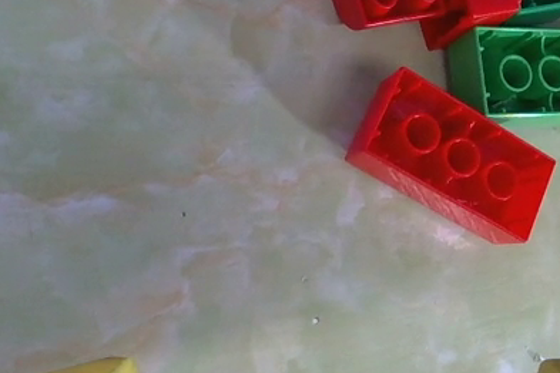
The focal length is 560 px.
**If you crop this photo a little at a time from the top edge, which of the green brick seen at column 555, row 76 or the red brick seen at column 452, row 154 gets cut off first?
A: the green brick B: the red brick**
A: the green brick

**To slide the red brick seen at column 452, row 154 toward the centre of the photo, which side of it should you push on, right or left?
A: left B: right**
B: right

**In the camera image, which way does the gripper travel when it goes straight from the green brick seen at column 555, row 76 over to the red brick seen at column 452, row 154: right or left?
A: left B: right**
A: left

